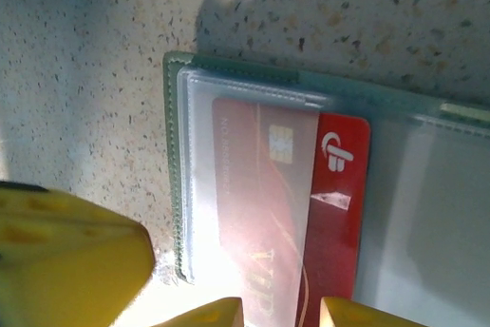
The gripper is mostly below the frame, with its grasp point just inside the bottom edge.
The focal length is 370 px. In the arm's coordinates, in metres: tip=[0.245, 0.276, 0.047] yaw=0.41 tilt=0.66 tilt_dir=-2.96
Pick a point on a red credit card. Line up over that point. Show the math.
Red credit card: at (336, 221)
Where the gripper would land: (333, 269)
Offset right in the picture ≈ 0.000 m
Offset up in the picture ≈ 0.016 m
Picture right, in the arm's axes = (cos(yaw), sin(yaw)) = (cos(0.41), sin(0.41)) = (0.917, 0.399)
Picture up, in the arm's axes = (-sin(yaw), cos(yaw)) = (-0.399, 0.917)
Move = offset right × picture right + offset up × picture up = 0.000 × (0.917, 0.399) + 0.016 × (-0.399, 0.917) = (-0.006, 0.015) m
Goal = tip + move = (0.245, 0.276) + (-0.006, 0.015) = (0.239, 0.291) m
Distance to move = √((-0.006)² + 0.015²) = 0.016 m
Lined up already (within 0.02 m)? 0.016 < 0.02, so yes
